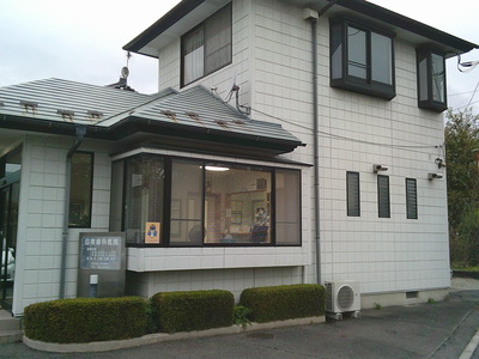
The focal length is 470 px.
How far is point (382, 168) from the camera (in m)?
9.696
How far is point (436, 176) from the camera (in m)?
10.747
